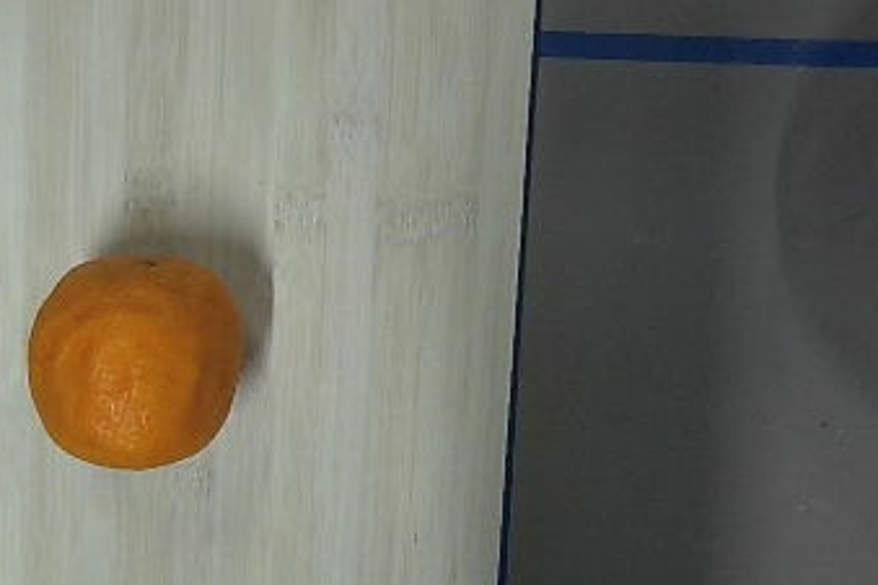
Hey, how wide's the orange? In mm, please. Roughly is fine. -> 73 mm
